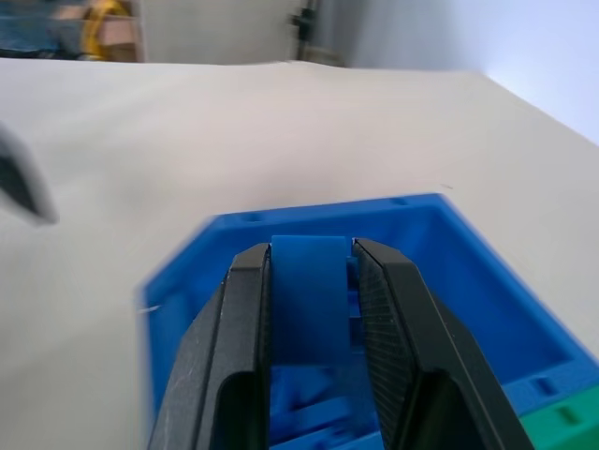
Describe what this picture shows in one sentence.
A dark two-fingered gripper holds a blue block above a blue bin with more blue pieces inside, on a pale table.
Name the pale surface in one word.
Table
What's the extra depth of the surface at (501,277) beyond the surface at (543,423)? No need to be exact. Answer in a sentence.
Subtracting the depth of the surface at (543,423) from that of the surface at (501,277) gives 5cm.
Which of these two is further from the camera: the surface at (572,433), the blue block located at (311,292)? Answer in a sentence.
In terms of distance to the camera, between the surface at (572,433) and the blue block located at (311,292) the larger belongs to the surface at (572,433).
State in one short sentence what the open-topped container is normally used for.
It is normally used for holding or storing small items.
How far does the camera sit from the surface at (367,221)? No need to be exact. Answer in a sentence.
The distance from the camera to the surface at (367,221) is 20cm.
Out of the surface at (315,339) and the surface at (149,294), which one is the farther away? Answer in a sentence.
Looking at the surface at (315,339) and the surface at (149,294), the one further back is the surface at (149,294).
